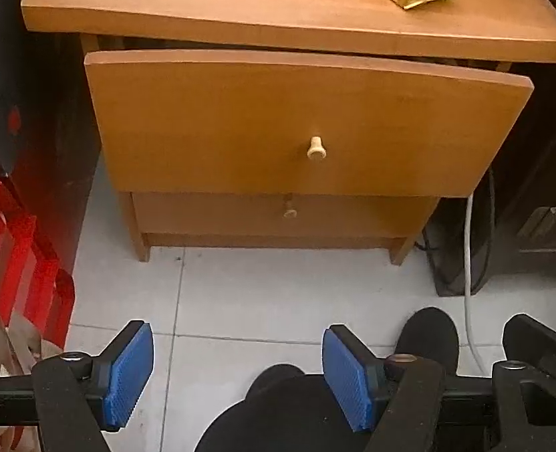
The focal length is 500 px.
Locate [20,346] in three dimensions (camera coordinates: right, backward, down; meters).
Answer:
(-0.277, -0.479, 0.133)

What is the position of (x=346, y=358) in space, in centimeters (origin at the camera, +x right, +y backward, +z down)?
(1.6, -11.3, 3.1)

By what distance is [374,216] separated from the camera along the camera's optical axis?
2.165 feet

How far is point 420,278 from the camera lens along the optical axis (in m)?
0.793

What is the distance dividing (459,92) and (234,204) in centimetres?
31.5

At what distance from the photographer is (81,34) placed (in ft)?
1.212

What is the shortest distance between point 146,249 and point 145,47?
40.8 cm

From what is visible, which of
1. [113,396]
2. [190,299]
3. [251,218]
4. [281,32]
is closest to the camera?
[113,396]

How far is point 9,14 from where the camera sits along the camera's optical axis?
0.380m

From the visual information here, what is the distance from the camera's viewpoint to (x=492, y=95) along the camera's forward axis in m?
0.397

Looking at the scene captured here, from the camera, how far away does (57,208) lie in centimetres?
64.6

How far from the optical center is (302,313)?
0.744 m

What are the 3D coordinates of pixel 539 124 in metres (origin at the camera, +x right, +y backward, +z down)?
(0.291, -0.489, -0.110)

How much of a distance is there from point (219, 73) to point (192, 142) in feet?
0.280

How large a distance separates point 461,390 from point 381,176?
0.416m

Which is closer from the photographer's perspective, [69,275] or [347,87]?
[347,87]

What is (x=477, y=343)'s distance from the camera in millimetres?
736

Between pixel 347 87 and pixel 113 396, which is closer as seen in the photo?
pixel 113 396

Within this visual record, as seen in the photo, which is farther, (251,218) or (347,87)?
(251,218)

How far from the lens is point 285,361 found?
0.702 meters

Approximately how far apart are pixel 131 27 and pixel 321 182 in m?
0.239

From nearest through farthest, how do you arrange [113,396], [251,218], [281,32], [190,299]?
[113,396]
[281,32]
[251,218]
[190,299]

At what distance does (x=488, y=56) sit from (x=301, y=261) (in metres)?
0.475
